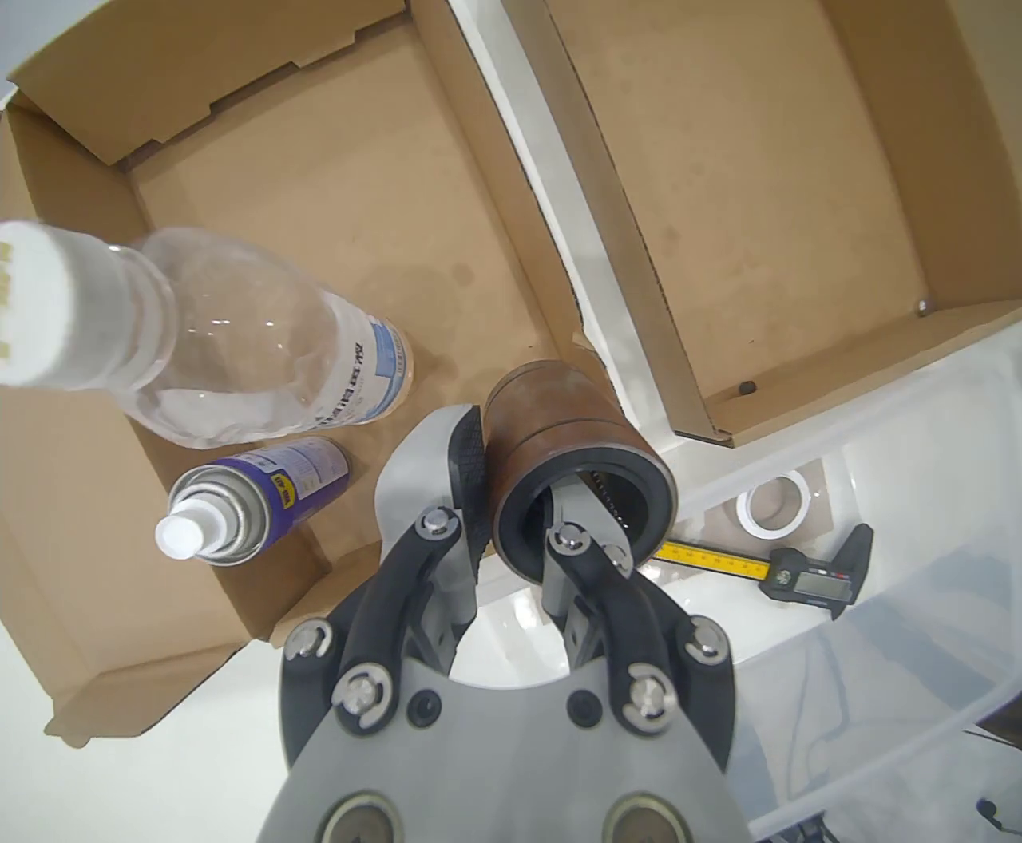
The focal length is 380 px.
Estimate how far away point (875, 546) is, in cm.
26.0
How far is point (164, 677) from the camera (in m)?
0.19
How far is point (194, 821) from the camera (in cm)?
28.6
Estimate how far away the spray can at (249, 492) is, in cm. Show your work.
Real span ≈ 4.2 cm
Edges: (236, 455), (269, 548)
Span in the image = sqrt((269 - 236)^2 + (548 - 455)^2) = 99 px
Distance from the camera = focal length * real span / span in the image = 380 * 4.2 / 99 = 16.1 cm
